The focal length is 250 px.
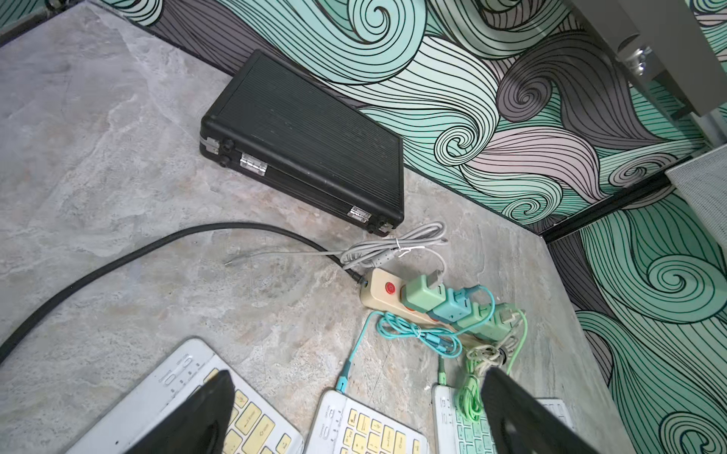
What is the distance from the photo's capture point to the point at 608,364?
0.634 m

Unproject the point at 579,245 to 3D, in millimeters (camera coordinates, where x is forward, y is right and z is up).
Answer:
(763, 662, -38)

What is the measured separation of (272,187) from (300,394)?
0.254 m

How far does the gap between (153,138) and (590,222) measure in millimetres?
1038

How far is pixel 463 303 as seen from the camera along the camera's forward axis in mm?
344

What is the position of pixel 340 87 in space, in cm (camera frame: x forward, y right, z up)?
(50.9, -3.7, 27.0)

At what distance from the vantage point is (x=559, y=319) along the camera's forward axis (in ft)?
2.013

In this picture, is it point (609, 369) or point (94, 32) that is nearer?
point (94, 32)

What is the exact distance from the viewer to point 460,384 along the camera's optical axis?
1.243 feet

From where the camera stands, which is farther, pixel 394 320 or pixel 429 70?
pixel 429 70

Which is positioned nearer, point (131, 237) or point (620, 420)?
point (131, 237)

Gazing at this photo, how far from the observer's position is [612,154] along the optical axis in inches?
24.16

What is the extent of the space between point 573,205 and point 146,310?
0.983 meters

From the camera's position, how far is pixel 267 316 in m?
0.293

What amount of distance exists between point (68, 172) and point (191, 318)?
19.4 cm

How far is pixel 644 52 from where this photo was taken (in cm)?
31.1

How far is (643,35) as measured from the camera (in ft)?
0.971

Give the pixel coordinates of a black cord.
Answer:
(154, 246)
